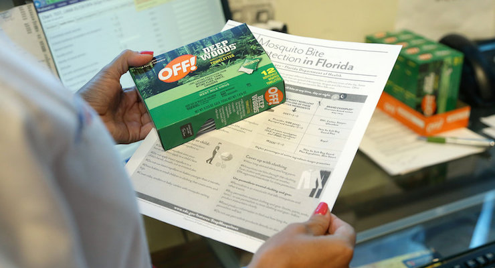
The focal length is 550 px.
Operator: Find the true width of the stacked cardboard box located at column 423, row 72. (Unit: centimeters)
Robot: around 14.2 centimeters
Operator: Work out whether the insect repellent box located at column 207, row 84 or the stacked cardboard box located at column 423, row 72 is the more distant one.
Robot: the stacked cardboard box
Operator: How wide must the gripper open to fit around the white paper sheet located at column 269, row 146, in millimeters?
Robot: around 187 millimeters
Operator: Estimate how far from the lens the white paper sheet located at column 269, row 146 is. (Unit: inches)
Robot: around 20.1 inches
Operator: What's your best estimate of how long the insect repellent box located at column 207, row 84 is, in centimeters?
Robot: around 12.8 centimeters
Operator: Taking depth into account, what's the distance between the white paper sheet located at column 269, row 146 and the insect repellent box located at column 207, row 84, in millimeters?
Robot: around 84 millimeters
